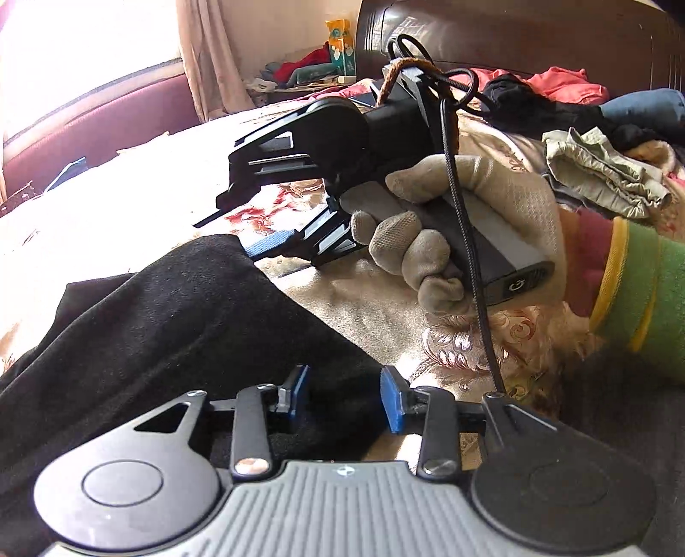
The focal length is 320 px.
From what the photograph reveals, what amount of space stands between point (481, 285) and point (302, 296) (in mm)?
152

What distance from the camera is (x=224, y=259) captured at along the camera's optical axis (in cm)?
21.1

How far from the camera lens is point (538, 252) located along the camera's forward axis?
117mm

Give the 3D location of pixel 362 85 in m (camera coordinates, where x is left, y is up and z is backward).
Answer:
(-0.071, 0.861, -1.088)

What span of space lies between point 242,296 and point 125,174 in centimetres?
68.9

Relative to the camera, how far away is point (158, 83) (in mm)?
1395

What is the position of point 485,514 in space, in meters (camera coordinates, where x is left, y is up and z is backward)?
(-0.024, -0.037, -0.042)

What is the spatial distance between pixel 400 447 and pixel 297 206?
281mm

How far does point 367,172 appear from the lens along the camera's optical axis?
0.17 metres

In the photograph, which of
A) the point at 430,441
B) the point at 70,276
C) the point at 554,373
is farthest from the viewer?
the point at 70,276

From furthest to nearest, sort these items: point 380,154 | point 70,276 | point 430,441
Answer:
point 70,276
point 380,154
point 430,441

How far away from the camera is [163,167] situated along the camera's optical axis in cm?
56.7

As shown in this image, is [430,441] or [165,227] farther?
[165,227]

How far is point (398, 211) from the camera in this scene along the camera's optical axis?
0.501 feet

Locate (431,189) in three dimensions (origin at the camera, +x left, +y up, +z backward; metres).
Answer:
(-0.041, 0.052, -0.142)

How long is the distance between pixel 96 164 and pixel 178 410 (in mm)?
2079

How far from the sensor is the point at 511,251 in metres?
0.12

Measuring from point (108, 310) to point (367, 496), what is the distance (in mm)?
221

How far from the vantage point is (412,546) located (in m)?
0.04

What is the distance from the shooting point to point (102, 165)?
76.7 centimetres

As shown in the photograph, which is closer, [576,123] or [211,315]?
[211,315]

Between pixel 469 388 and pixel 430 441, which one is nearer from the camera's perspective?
pixel 430 441

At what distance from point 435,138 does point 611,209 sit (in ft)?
1.08
